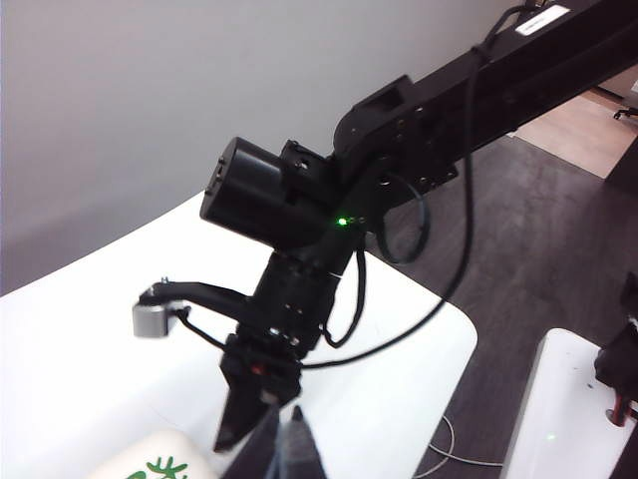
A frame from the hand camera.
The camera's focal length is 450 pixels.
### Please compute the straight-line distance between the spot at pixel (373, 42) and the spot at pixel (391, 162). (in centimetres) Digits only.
134.6

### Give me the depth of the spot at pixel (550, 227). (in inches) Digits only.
91.9

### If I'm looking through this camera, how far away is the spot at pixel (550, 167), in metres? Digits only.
2.977

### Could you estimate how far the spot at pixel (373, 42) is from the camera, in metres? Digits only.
1.487

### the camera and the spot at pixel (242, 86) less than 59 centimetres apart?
no

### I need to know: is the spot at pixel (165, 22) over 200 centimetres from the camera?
no

